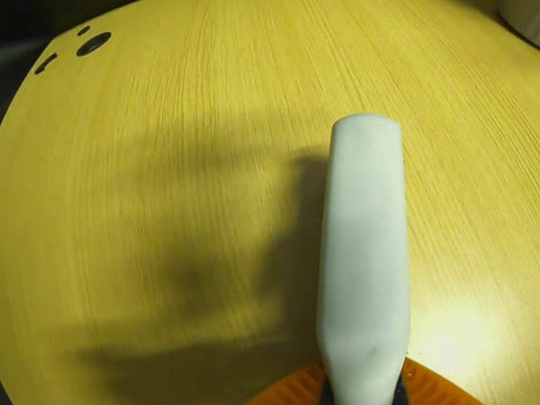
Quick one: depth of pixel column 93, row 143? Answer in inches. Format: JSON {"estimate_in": 8.9}
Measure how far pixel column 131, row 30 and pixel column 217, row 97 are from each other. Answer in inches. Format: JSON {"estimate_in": 7.7}
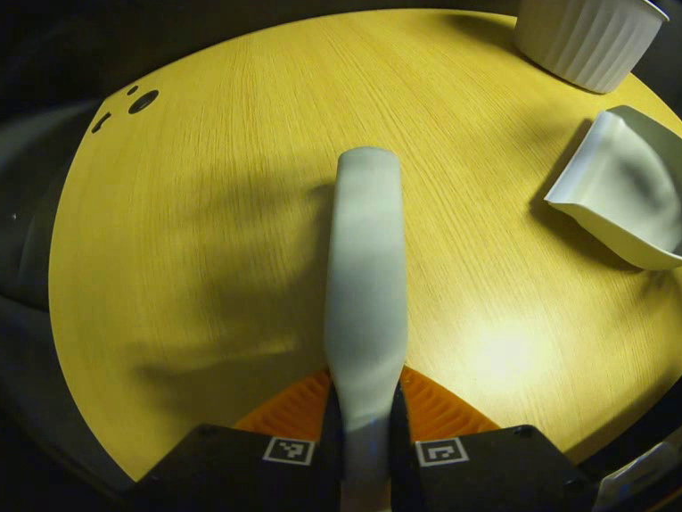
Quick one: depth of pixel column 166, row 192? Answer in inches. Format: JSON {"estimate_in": 8.4}
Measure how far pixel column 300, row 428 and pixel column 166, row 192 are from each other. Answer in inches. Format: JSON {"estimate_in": 9.1}
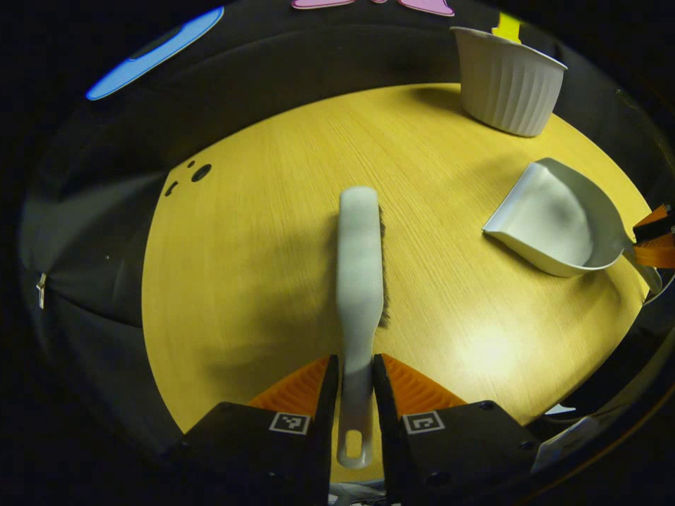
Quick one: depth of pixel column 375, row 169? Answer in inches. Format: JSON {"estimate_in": 9.8}
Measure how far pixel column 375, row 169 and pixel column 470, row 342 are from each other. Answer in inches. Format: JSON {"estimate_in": 9.1}
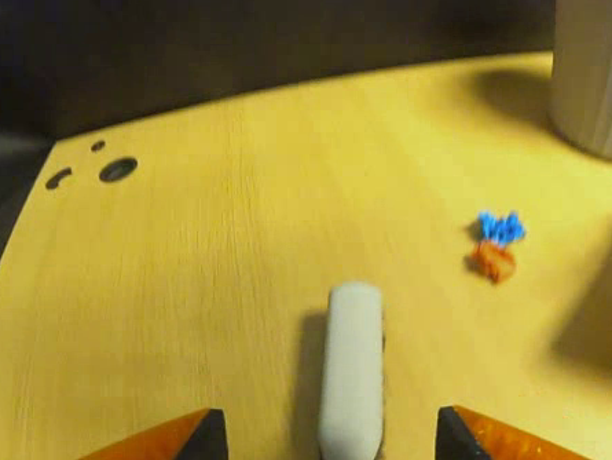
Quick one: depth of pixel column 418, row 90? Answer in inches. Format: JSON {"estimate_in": 20.5}
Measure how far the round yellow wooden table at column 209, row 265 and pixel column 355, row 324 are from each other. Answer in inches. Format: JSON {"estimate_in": 6.7}
